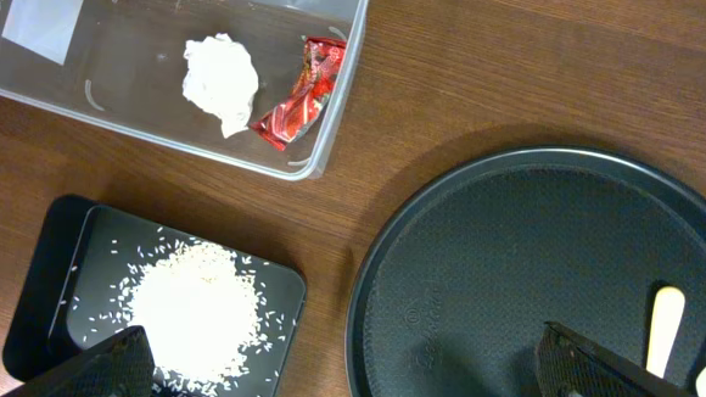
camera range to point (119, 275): 40 centimetres
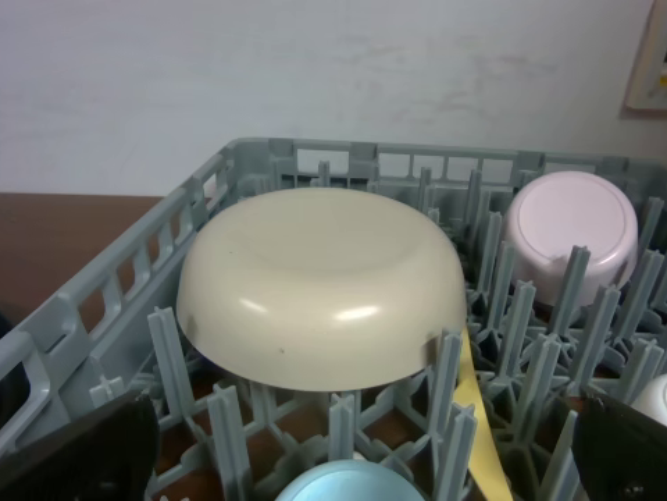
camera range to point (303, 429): 29 centimetres
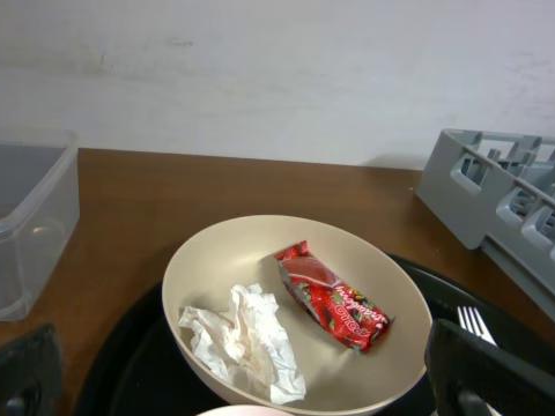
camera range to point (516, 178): 43 centimetres
